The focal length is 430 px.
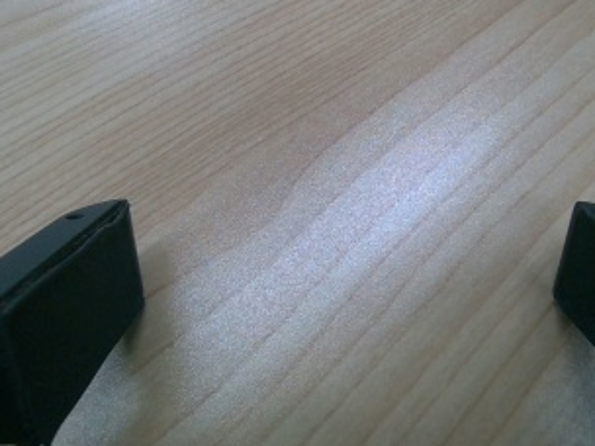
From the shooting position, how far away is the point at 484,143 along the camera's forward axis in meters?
0.110

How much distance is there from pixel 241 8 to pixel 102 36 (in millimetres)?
42

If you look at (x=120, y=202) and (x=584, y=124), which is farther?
(x=584, y=124)

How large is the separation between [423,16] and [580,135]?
58mm

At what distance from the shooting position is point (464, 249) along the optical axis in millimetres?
99

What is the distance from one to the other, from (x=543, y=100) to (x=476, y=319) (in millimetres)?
67

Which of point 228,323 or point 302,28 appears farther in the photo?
point 302,28

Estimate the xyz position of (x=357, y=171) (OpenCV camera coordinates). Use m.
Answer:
(0.015, -0.013, 0.108)

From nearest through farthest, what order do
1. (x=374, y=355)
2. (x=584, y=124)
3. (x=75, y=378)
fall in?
1. (x=75, y=378)
2. (x=374, y=355)
3. (x=584, y=124)

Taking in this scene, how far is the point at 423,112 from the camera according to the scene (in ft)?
0.375

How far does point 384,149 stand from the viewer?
11.0 cm

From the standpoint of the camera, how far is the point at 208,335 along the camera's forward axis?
0.094 m

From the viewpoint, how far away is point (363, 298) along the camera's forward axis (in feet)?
0.313

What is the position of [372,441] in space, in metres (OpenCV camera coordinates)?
(0.015, 0.044, 0.084)

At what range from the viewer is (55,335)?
0.064 m

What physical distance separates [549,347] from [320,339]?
0.050 m

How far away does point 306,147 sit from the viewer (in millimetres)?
111

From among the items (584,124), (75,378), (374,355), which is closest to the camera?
(75,378)

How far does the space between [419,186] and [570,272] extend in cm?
3.9

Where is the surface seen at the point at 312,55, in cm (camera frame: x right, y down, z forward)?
(0.4, -4.9, 12.3)

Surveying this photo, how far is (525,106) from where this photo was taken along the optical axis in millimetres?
114

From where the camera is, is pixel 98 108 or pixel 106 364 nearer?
pixel 106 364

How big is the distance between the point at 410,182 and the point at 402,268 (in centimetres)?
2.3
